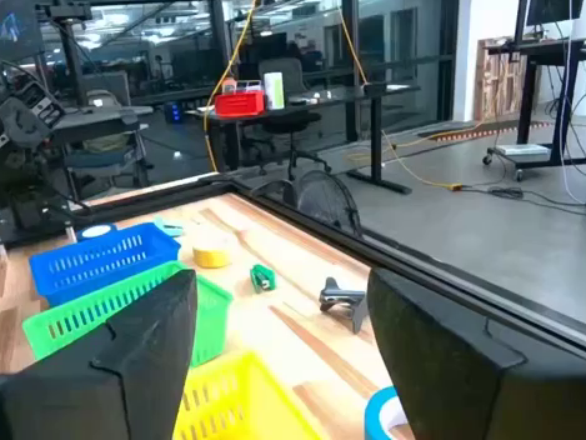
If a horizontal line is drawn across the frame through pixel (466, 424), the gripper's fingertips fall above it.
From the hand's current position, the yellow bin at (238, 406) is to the left.
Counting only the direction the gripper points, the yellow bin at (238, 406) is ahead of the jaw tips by 121 mm.
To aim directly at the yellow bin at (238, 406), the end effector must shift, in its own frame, down.
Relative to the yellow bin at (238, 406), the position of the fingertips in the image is higher.
